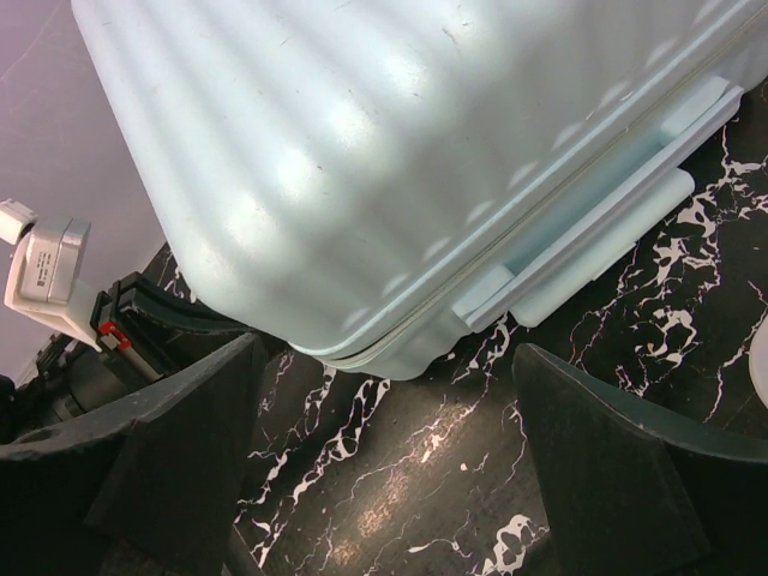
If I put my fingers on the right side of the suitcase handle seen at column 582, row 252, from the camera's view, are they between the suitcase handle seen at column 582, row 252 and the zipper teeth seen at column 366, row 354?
No

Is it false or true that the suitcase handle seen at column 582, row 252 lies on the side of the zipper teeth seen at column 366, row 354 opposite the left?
True

